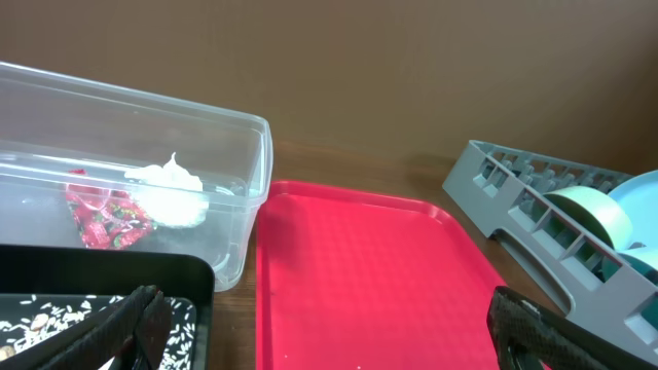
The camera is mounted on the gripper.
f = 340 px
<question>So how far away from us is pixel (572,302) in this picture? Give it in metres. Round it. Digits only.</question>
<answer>0.39</answer>
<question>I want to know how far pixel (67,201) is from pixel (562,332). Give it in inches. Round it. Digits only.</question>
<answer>11</answer>
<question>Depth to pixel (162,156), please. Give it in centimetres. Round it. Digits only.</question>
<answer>40</answer>
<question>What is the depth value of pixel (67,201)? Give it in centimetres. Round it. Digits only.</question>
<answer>23</answer>
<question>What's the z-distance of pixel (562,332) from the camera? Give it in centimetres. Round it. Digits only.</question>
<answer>7</answer>
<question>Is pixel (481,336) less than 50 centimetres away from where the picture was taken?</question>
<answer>Yes.</answer>
